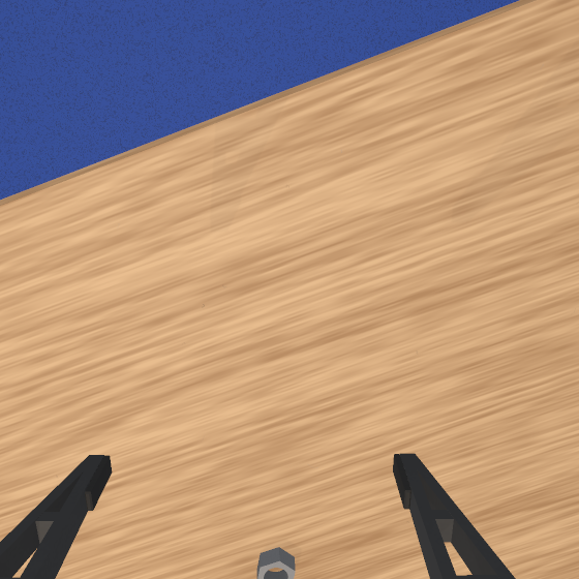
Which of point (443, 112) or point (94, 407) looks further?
point (94, 407)

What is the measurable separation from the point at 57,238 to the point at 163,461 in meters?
0.103

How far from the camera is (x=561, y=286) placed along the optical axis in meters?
0.210

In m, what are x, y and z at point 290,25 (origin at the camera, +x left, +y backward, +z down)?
(-0.001, -0.760, -0.381)

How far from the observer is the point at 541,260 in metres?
0.206

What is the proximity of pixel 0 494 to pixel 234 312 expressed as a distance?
0.432 ft

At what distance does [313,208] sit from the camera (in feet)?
0.644

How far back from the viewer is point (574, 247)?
0.205 m

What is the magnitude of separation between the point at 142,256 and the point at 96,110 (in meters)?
0.677

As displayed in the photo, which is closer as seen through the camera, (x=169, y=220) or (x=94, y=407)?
(x=169, y=220)

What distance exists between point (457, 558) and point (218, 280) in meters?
0.175

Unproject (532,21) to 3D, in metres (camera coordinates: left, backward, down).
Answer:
(-0.083, -0.180, -0.092)

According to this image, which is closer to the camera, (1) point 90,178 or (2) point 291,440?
(1) point 90,178

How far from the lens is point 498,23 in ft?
0.590

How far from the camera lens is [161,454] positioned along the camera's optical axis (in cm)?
22.5

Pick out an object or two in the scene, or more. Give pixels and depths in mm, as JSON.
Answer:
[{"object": "nut", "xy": [276, 560], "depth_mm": 235}]

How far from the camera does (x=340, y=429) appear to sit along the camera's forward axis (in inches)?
8.86

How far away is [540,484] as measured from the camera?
238mm
